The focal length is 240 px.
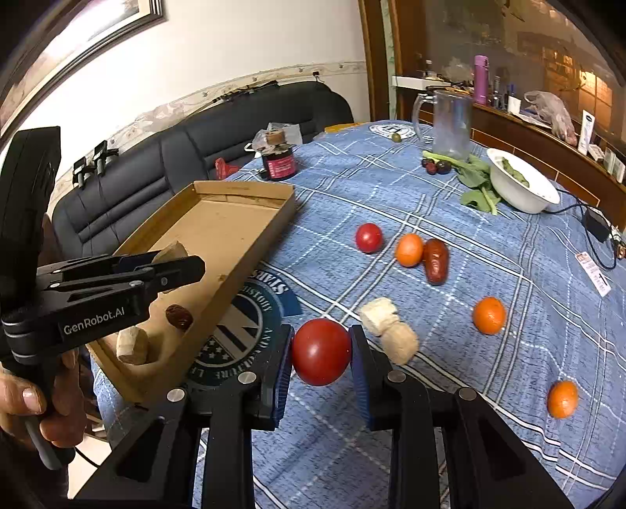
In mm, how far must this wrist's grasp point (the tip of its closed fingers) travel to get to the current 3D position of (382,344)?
78

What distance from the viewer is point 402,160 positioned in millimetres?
408

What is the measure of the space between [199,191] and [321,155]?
0.807 ft

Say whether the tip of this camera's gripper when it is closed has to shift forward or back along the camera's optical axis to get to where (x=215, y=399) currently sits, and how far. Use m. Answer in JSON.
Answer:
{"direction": "back", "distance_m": 0.067}

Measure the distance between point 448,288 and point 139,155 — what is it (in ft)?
4.217

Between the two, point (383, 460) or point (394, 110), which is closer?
point (383, 460)

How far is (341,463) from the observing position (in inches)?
4.88

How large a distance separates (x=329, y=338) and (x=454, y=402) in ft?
0.193

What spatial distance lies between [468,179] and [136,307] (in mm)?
456

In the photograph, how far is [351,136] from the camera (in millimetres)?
510

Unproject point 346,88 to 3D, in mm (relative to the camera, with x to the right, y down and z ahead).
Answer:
(180, -1210, 1277)

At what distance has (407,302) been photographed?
0.208m

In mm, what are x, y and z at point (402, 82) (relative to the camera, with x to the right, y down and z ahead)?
(407, -921, 868)

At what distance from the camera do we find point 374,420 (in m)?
0.061

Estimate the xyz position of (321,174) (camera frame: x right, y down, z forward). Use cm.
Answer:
(0.4, -16.4, 39.5)

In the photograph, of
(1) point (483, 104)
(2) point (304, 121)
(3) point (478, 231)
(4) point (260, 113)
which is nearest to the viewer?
(3) point (478, 231)

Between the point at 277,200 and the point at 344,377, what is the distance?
0.249m

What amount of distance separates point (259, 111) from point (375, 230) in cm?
112.3

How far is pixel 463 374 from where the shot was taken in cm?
15.4

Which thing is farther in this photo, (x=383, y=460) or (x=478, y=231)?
(x=478, y=231)

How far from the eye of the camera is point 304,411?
154 mm

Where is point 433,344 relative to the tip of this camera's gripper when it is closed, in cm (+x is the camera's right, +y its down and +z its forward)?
(9.3, 2.6, 4.7)

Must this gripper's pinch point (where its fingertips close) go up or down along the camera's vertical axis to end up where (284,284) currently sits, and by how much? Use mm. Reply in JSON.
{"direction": "up", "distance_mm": 21}

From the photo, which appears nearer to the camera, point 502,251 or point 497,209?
point 502,251

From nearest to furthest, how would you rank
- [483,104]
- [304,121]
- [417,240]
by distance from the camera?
1. [417,240]
2. [483,104]
3. [304,121]

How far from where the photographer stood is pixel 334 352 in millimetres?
100

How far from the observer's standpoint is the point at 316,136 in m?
1.036
